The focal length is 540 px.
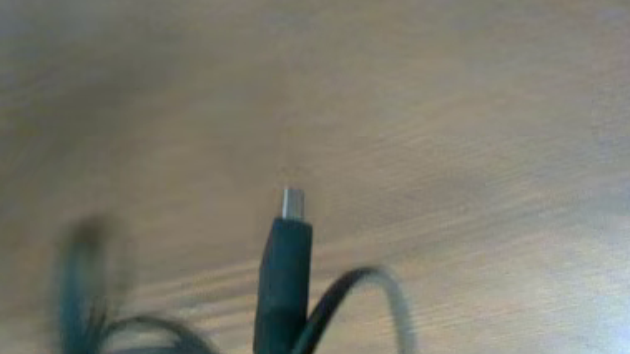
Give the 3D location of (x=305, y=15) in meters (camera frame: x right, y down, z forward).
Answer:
(-0.006, -0.087, 0.300)

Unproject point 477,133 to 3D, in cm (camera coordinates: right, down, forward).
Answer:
(8.0, -2.1, 27.7)

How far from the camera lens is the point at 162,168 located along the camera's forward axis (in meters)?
0.318

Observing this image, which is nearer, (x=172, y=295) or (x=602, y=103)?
(x=602, y=103)

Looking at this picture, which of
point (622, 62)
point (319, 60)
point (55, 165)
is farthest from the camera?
point (55, 165)

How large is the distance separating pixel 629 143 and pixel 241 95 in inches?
7.62

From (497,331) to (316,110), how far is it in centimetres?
14.7

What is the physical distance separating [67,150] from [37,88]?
0.046 meters

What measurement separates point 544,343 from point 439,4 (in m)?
0.175

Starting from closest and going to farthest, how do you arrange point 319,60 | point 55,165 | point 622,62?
point 622,62 → point 319,60 → point 55,165

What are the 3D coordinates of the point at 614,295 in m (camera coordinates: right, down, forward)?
(0.140, 0.056, 0.262)

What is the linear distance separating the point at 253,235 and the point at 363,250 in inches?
2.46

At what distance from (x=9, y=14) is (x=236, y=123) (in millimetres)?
180

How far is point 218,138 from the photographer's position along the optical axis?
12.21 inches

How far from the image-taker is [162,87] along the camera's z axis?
0.320 meters

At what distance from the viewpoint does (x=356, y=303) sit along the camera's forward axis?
11.39 inches

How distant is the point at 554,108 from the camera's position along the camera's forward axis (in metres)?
0.270

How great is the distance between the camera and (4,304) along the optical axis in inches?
13.60

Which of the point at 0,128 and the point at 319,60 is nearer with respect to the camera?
the point at 319,60

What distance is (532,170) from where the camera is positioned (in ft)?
0.890

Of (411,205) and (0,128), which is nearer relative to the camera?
(411,205)

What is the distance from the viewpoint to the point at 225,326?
307 millimetres

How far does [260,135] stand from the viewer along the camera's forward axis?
0.304 meters
